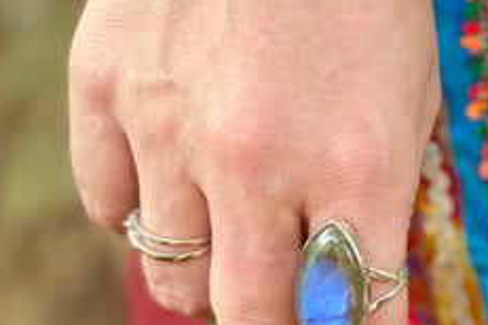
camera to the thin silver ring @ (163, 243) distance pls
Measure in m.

0.416 m

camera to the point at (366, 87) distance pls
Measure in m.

0.397 m

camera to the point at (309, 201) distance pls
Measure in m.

0.399 m

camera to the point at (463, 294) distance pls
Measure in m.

0.467 m

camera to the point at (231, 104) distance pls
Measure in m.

0.392 m

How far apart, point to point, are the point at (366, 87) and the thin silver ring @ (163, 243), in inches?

2.2 in

